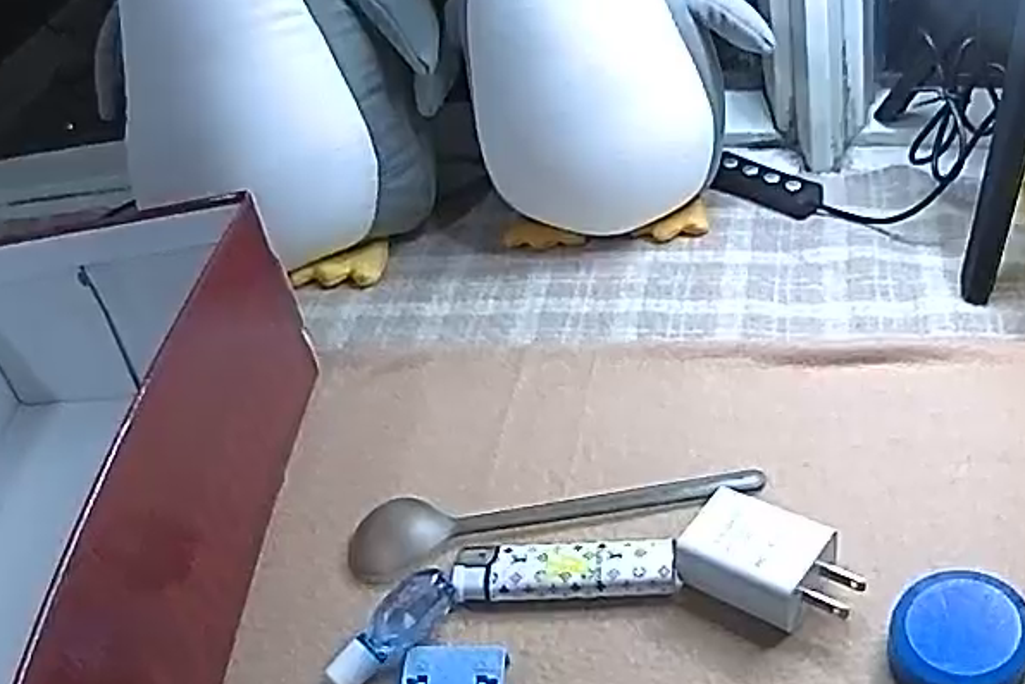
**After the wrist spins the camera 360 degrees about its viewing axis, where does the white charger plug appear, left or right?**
right

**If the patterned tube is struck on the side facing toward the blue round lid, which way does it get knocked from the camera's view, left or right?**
left

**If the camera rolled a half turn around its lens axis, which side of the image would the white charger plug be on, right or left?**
left

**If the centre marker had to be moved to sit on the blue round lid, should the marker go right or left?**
right

